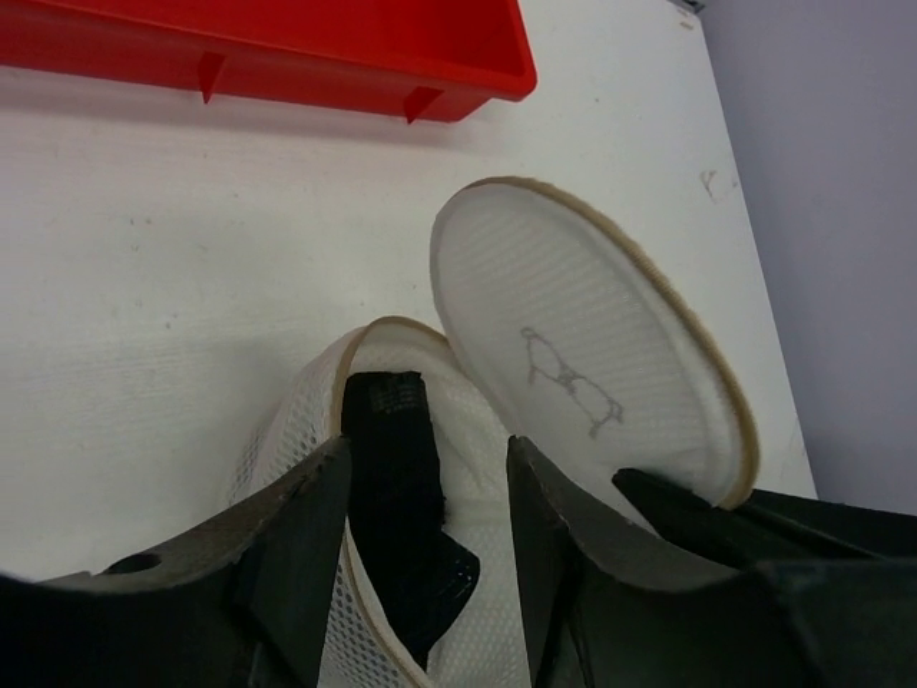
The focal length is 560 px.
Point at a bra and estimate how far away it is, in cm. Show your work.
Pixel: (401, 488)
Endpoints: (362, 373), (442, 635)
Size in pixels = √((442 − 362)² + (635 − 373)²) = 274 px
Physical size ≈ 12.1 cm
Depth = focal length × physical size ÷ size in pixels = 560 × 12.1 ÷ 274 = 24.7 cm
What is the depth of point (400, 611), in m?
0.237
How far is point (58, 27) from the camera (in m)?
0.254
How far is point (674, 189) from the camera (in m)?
0.645
